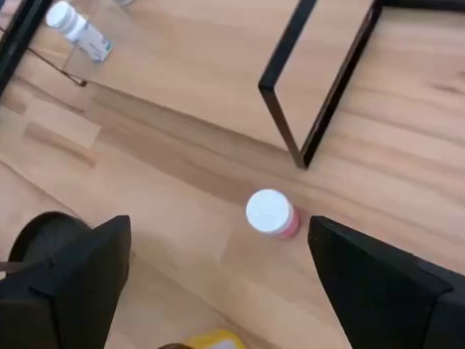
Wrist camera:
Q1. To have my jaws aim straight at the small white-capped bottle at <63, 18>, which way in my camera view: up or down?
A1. up

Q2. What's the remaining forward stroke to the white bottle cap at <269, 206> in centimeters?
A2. 15.6

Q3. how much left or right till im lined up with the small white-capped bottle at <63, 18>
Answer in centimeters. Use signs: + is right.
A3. -17.8

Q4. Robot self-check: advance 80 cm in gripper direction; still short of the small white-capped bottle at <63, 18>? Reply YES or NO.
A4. NO.

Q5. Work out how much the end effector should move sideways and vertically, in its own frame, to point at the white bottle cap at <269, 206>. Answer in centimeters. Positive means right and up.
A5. (5.5, -7.1)

